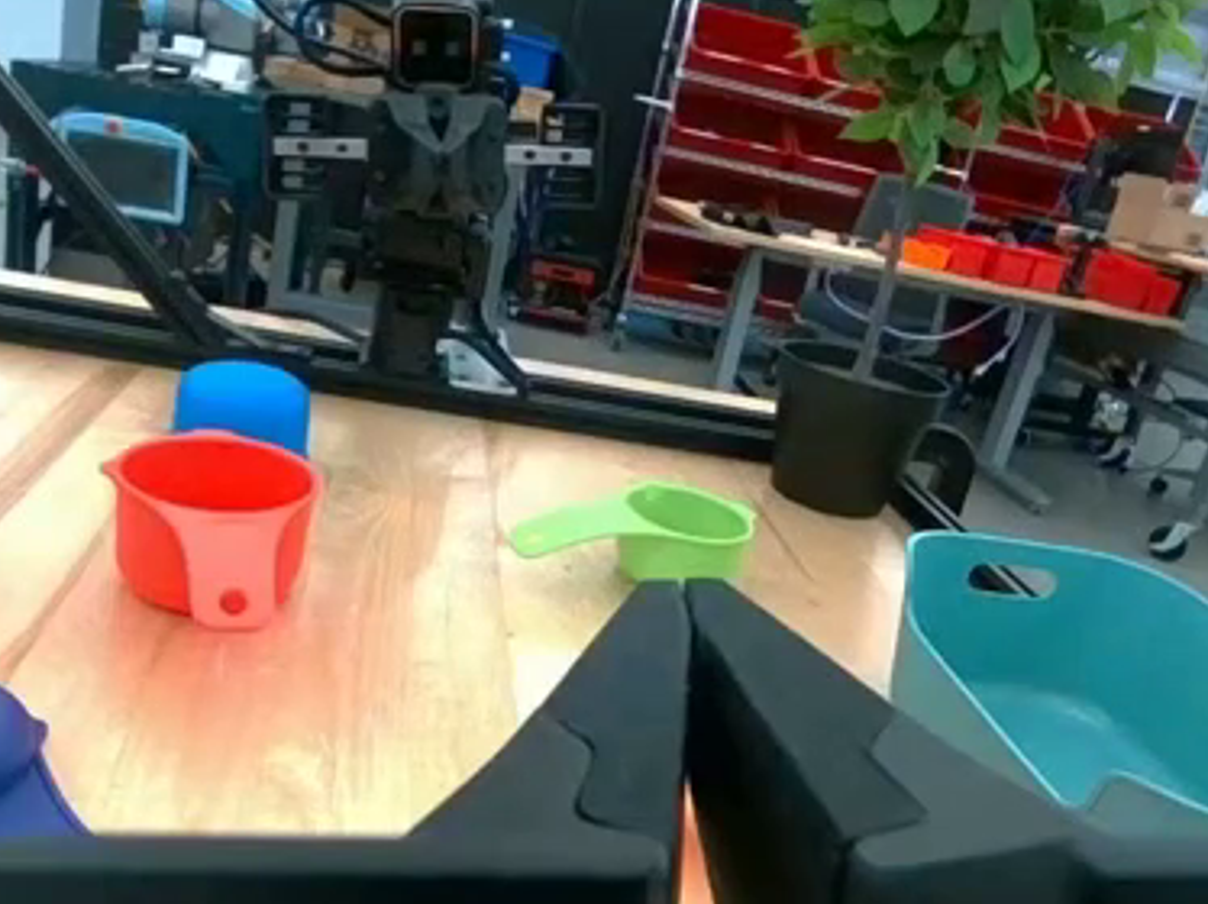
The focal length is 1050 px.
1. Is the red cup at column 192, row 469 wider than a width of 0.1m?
no
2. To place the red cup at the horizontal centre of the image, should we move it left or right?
right
